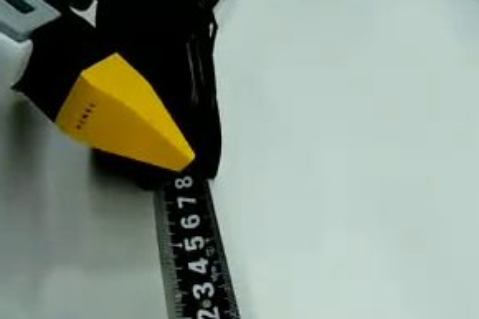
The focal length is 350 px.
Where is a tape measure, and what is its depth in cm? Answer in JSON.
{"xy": [202, 298], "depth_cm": 11.5}
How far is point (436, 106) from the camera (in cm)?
19.3
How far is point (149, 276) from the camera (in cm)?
14.9
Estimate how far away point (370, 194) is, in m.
0.16
